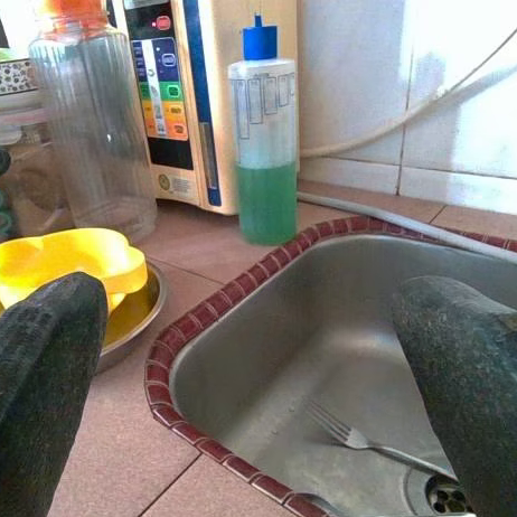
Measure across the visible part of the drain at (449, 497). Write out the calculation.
True size ~ 2.8 cm
Edge pixels: (449, 479), (449, 513)
Apparent size = 513 - 479 = 34 px
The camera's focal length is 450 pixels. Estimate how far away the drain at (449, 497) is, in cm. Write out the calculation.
Depth = focal length * true size / apparent size = 450 * 2.8 / 34 = 37.1 cm
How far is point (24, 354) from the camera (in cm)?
6.7
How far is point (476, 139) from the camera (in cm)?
47.0
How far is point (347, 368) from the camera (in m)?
0.511
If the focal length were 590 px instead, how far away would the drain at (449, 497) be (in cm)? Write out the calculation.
Depth = focal length * true size / apparent size = 590 * 2.8 / 34 = 48.6 cm
